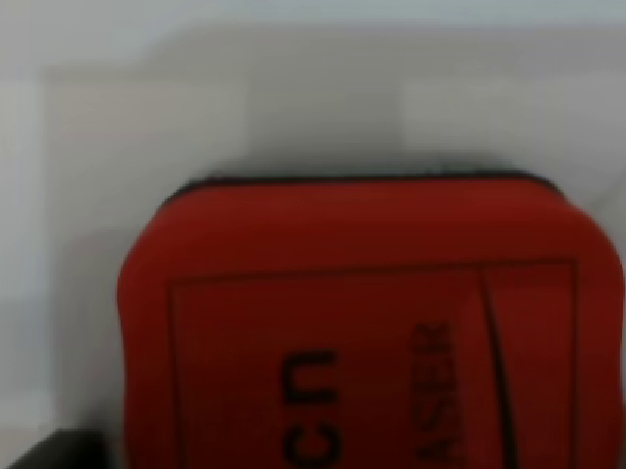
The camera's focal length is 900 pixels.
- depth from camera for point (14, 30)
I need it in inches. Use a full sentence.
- From where the picture was taken, point (14, 30) is about 4.2 in away.
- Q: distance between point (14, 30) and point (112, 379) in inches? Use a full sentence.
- A straight line from point (14, 30) to point (112, 379) would be 1.8 in long.
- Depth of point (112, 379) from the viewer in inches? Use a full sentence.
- Relative to the camera, point (112, 379) sits at a depth of 4.7 in.
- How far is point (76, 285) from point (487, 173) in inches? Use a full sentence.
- Taking depth into account, point (76, 285) and point (487, 173) are 2.1 in apart.
